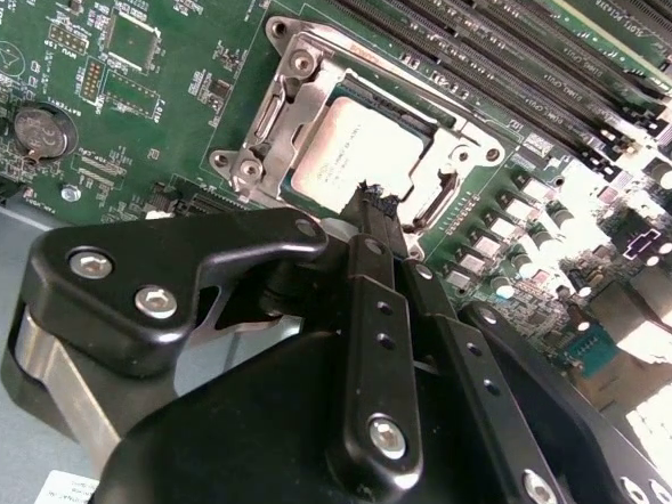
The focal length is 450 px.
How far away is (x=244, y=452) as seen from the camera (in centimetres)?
6.0

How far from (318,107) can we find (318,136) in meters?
0.01

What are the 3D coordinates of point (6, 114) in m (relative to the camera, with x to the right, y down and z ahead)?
(-0.131, -0.055, 0.176)

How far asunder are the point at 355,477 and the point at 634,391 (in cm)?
20.2

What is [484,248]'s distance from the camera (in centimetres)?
19.6

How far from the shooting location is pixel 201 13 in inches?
6.07

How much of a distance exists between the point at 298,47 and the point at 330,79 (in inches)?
0.60

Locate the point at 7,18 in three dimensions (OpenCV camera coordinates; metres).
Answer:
(-0.117, -0.083, 0.157)

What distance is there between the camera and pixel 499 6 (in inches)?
5.78

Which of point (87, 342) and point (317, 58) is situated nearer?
point (87, 342)

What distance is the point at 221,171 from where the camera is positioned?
0.18 metres

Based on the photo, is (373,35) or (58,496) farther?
(373,35)

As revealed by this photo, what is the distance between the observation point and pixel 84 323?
67mm

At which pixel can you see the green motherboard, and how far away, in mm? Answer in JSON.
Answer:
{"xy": [144, 121], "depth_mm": 176}

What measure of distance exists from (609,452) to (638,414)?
0.489 feet

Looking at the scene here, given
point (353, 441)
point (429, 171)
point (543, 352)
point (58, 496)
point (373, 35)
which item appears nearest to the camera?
point (353, 441)

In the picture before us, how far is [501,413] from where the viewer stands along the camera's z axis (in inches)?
3.07

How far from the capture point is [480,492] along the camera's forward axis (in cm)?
6.8

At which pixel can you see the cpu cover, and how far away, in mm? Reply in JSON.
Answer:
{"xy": [269, 116], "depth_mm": 166}
